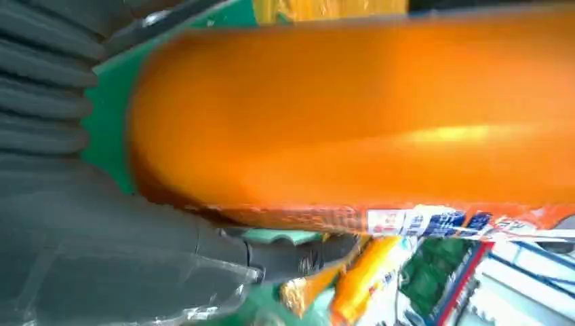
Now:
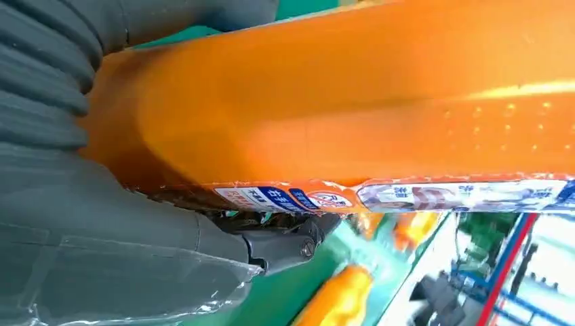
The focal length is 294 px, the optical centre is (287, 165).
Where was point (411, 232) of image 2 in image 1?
[344, 311]
